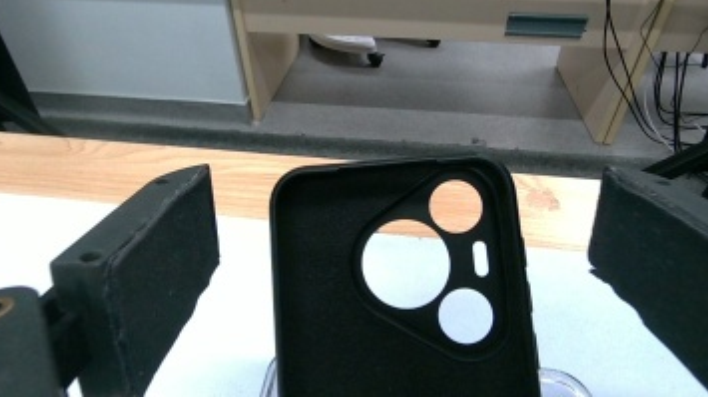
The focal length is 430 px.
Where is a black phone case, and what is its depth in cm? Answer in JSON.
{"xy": [359, 348], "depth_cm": 13.6}
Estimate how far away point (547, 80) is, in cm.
178.3
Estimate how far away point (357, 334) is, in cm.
13.7
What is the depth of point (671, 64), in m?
1.38
